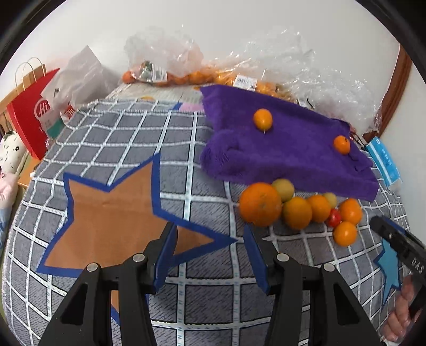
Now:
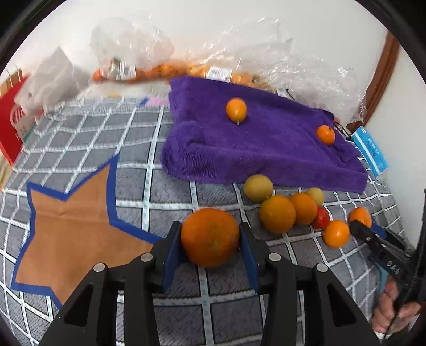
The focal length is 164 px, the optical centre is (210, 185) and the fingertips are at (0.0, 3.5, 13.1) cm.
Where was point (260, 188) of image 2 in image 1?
[283, 190]
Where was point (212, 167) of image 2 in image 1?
[245, 170]
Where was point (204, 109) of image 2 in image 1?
[233, 117]
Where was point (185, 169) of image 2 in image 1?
[221, 170]
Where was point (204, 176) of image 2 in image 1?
[236, 177]
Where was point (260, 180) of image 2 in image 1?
[284, 183]
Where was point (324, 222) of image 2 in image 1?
[335, 222]
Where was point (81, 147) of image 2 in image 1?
[120, 144]
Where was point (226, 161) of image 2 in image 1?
[256, 166]
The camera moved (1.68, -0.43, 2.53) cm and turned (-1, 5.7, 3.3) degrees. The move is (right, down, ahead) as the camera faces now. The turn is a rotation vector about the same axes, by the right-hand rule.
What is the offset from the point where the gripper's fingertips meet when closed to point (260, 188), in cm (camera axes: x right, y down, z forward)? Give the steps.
Match in image 1: (283, 190)
Lens distortion: small
Without the rotation = (283, 190) rotated by (1, -5.7, -3.3) degrees = (264, 183)
Shift in y = 183 - 188 = -5 px, too small to triangulate
Depth ~ 14.2 cm
Right of the camera ~ 4.5 cm
Down from the camera ~ 0.3 cm
Offset = (right, down, depth) - fingertips = (4.5, 0.3, 14.2) - (0.0, 3.5, 13.1) = (4.5, -3.2, 1.1) cm
Between the fingers? no
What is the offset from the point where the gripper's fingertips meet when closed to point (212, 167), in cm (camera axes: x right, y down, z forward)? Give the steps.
Match in image 1: (245, 170)
Lens distortion: too large to triangulate
Depth ~ 13.8 cm
Right of the camera = (x - centre x) * depth / focal length = (212 - 210) * 13.8 / 164 = 0.2 cm
Down from the camera = (y - centre y) * depth / focal length = (167 - 185) * 13.8 / 164 = -1.5 cm
Offset = (right, down, depth) - fingertips = (0.2, -1.5, 13.8) - (0.0, 3.5, 13.1) = (0.2, -5.0, 0.7) cm
Between the fingers? no
